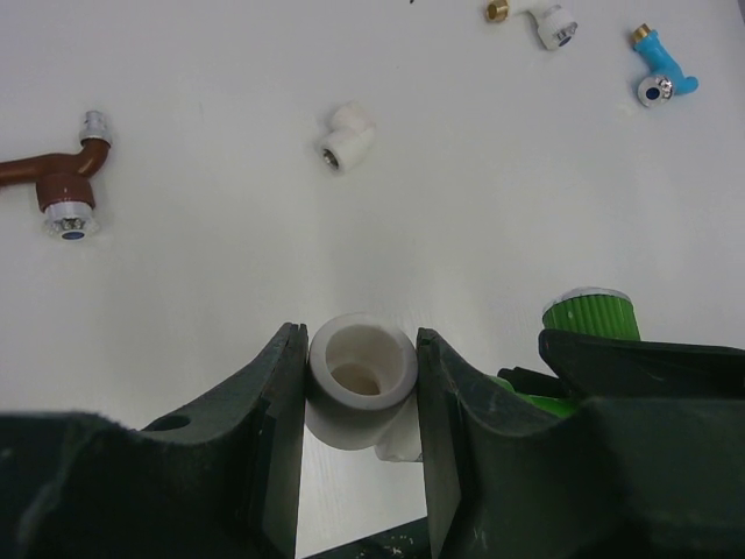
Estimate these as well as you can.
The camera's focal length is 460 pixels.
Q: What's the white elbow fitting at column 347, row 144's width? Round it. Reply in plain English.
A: The estimated width of the white elbow fitting at column 347, row 144 is 2 inches.
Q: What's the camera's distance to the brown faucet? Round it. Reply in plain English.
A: The depth of the brown faucet is 14 inches.
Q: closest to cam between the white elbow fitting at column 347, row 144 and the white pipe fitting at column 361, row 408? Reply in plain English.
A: Looking at the white elbow fitting at column 347, row 144 and the white pipe fitting at column 361, row 408, the camera sits closer to the white pipe fitting.
